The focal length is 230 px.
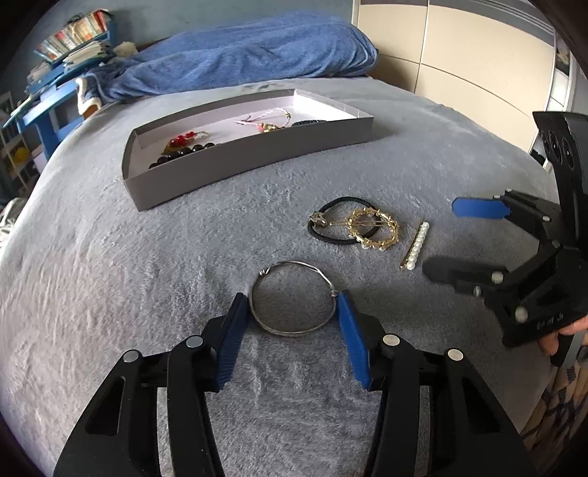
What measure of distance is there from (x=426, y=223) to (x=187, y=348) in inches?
7.12

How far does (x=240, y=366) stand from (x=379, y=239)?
120 millimetres

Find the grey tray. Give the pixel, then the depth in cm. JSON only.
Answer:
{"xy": [257, 156], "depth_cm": 20.1}

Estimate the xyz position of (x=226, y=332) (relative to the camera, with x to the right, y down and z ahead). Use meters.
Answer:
(-0.027, 0.036, 0.083)

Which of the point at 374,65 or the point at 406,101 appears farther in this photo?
the point at 374,65

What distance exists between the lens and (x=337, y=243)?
147mm

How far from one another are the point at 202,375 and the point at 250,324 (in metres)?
0.051

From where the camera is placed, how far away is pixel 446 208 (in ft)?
0.604

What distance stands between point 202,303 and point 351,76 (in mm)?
1141

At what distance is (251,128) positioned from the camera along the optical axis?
0.290 meters

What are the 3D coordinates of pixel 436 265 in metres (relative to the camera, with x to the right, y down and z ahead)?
(0.084, 0.013, 0.114)

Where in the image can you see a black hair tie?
(339, 224)

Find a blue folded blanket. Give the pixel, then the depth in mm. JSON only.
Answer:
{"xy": [250, 55], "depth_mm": 690}

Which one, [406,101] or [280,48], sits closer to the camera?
[406,101]

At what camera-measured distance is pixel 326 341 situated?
0.106 meters

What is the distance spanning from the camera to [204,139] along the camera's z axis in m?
0.267

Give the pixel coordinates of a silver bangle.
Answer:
[291, 297]

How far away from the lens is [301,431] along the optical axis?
7.4 centimetres

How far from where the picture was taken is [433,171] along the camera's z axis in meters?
0.234

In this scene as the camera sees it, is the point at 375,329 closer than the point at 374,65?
Yes

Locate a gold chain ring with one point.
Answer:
(373, 228)

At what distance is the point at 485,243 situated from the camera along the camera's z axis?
152 mm
